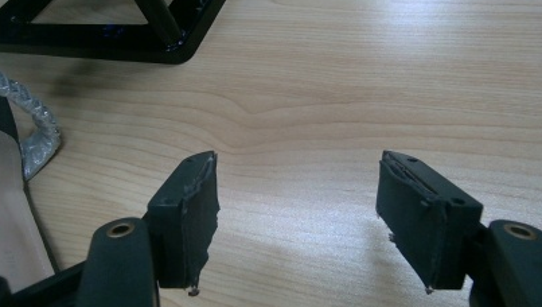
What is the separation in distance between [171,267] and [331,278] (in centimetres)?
8.3

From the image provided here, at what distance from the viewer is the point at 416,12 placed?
0.19 metres

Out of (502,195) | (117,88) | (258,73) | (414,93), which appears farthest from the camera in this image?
(117,88)

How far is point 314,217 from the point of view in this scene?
0.474ft

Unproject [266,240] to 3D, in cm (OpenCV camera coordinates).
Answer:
(-0.2, 4.3, 14.4)

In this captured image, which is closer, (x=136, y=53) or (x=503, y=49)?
(x=503, y=49)

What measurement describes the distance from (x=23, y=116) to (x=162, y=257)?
24.2cm

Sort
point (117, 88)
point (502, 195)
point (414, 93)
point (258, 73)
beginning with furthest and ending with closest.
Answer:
point (117, 88), point (258, 73), point (414, 93), point (502, 195)

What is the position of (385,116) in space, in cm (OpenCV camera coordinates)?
(6.4, -2.1, 16.2)

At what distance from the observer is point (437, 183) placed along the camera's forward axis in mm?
76

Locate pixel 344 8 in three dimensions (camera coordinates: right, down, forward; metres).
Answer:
(0.054, -0.105, 0.211)

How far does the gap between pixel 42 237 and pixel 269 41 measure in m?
0.19

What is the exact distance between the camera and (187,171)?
86 millimetres

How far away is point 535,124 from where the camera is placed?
0.14 m

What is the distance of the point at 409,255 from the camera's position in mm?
82

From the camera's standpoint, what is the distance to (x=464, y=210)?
66 millimetres

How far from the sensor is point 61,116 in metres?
0.22

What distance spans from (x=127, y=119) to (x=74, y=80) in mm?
81

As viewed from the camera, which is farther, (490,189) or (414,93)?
(414,93)

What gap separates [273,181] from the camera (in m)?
0.16

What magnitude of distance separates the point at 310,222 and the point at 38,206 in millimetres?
172

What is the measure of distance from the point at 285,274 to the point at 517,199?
0.11 metres
